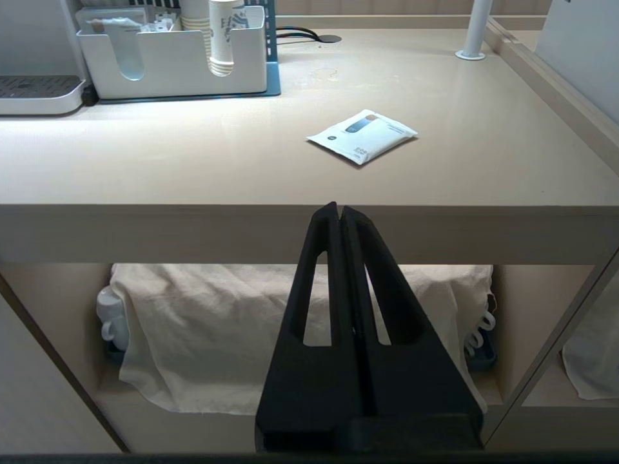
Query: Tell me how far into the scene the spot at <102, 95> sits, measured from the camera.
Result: 26.4 inches
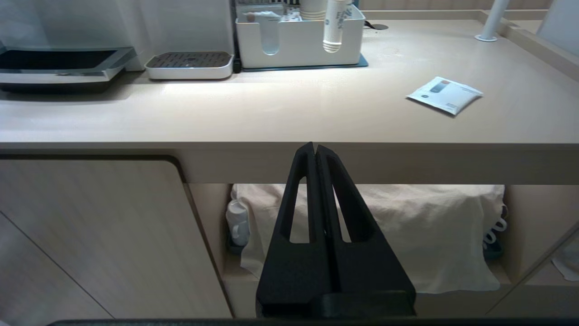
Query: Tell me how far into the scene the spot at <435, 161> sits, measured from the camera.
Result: 19.3 inches
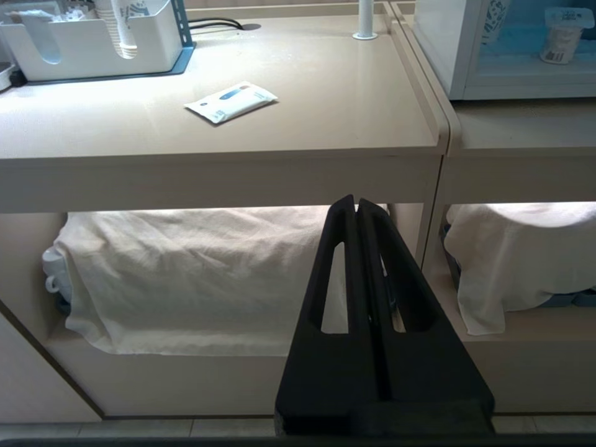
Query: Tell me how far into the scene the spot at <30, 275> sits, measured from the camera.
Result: 35.3 inches
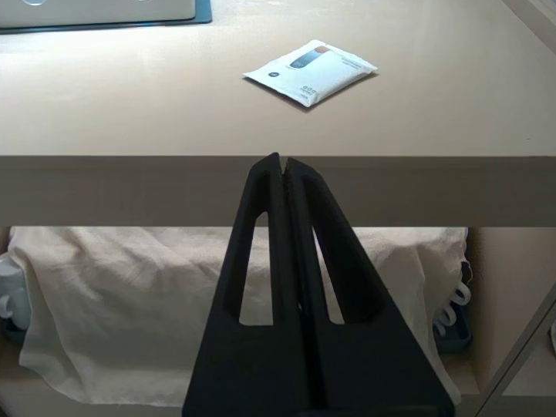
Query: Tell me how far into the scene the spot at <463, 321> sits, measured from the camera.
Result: 33.4 inches
